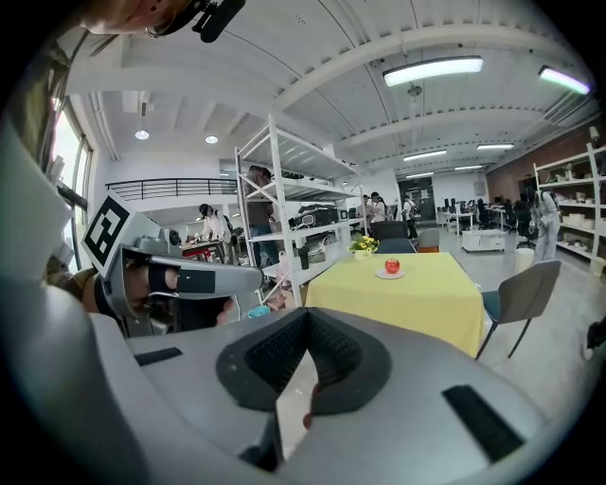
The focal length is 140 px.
From this vantage point, how far off is the surface at (265, 141)?
(A) 1.839 metres
(B) 3.029 metres
(C) 1.117 metres
C
In this picture, how far from the camera is the flowerpot at (363, 249)?
(A) 1.835 metres
(B) 1.025 metres
B
How far into the scene is the surface at (376, 287), counting from the camera?
(A) 0.618 metres
(B) 0.365 metres
A
Order the surface at (372, 257) and the surface at (222, 186) by distance to the camera: which is closest?
(A) the surface at (222, 186)
(B) the surface at (372, 257)
B
which one closer to camera, the surface at (211, 194) or the surface at (189, 147)?
(A) the surface at (211, 194)
(B) the surface at (189, 147)
B
